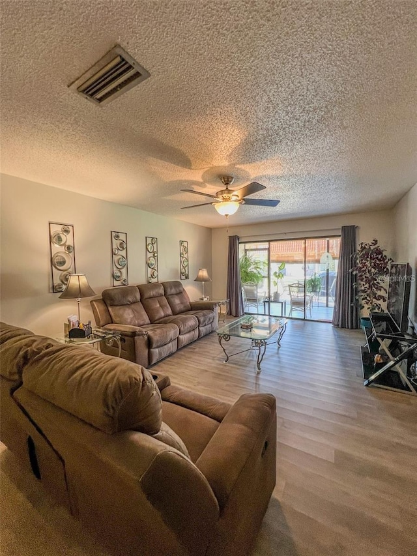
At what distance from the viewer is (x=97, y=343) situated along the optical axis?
323cm

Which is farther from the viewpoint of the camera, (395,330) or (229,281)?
(229,281)

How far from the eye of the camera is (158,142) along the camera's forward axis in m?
2.01

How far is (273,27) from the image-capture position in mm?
1037

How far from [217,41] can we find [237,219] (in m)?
4.49

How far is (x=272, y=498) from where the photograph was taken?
4.60 feet

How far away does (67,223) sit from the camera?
331cm

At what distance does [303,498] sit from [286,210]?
4.28m

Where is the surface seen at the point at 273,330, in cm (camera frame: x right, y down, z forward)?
(100, 80, 351)

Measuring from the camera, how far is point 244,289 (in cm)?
647

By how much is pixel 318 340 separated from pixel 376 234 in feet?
8.56

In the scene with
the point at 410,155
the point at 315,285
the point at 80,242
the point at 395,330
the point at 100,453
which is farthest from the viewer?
the point at 315,285

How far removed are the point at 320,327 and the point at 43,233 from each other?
211 inches

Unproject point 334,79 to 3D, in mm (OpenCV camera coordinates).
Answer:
(740, -1167, 1335)

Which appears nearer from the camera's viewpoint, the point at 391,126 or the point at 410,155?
the point at 391,126

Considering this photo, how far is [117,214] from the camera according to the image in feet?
13.3

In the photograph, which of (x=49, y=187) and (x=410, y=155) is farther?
(x=49, y=187)

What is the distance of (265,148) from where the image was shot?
2135mm

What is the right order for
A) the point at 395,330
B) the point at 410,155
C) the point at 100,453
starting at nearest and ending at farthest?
1. the point at 100,453
2. the point at 410,155
3. the point at 395,330

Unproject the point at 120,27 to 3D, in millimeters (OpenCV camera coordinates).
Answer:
(-400, -1136, 1030)

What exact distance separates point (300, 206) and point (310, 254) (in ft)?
5.65

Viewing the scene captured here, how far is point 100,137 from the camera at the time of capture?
1.93m

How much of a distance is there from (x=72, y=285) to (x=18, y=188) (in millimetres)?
1343
